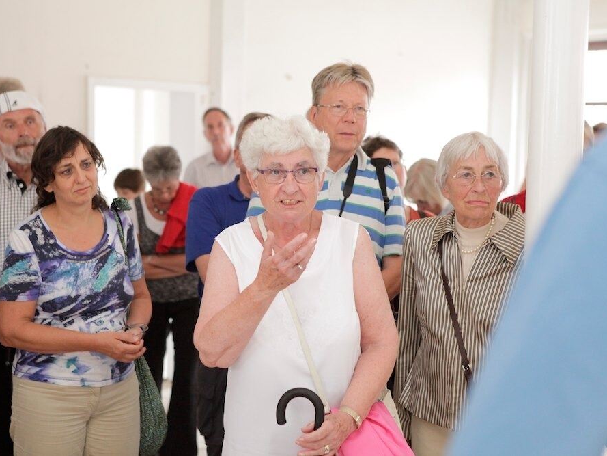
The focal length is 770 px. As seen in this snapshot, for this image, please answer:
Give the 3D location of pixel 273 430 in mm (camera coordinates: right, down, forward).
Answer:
(-93, 625, 2369)

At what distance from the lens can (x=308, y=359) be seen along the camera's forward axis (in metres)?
2.33

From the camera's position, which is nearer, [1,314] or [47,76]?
[1,314]

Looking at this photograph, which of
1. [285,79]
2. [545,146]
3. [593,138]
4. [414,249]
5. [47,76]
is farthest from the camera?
[285,79]

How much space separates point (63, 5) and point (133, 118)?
2983 mm

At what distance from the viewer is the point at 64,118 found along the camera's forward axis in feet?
27.4

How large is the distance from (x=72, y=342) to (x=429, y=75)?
28.7 feet

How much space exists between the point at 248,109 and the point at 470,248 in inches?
265

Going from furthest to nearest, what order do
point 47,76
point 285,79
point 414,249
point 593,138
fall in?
point 285,79 > point 47,76 > point 593,138 > point 414,249

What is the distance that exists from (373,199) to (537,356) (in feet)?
8.90

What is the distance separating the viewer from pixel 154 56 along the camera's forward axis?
350 inches

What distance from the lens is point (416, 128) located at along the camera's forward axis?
1085cm

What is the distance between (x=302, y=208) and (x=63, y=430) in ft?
4.58

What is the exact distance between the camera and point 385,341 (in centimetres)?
245

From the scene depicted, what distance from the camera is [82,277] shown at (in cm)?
313

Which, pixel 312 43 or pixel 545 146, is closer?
pixel 545 146

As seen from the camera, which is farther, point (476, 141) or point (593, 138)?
point (593, 138)

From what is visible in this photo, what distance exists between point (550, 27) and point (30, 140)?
263 cm

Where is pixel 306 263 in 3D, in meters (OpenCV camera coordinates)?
(0.01, 0.10, 2.18)

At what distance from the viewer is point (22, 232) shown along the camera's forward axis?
310 centimetres

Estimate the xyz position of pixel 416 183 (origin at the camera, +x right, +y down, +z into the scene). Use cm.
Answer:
(76, -30, 511)

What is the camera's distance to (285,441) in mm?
2371

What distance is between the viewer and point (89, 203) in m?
3.29
